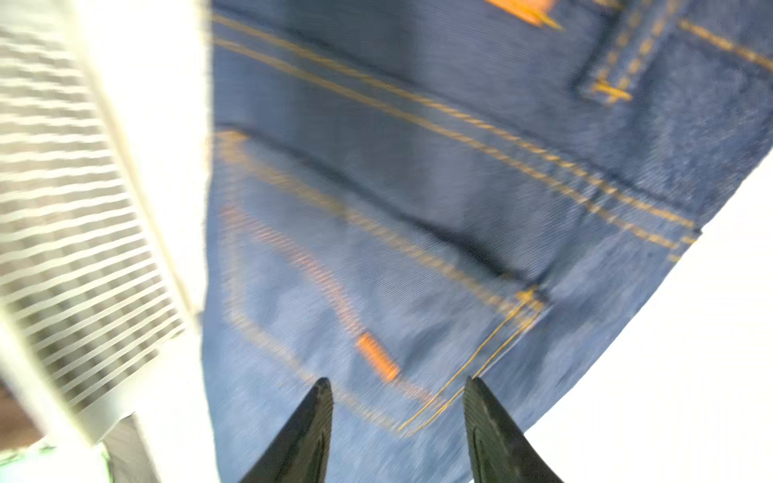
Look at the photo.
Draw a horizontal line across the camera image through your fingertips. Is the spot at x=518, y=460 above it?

No.

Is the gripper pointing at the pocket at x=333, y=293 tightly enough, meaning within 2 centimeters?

No.

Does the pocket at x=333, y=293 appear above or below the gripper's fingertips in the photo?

Above.

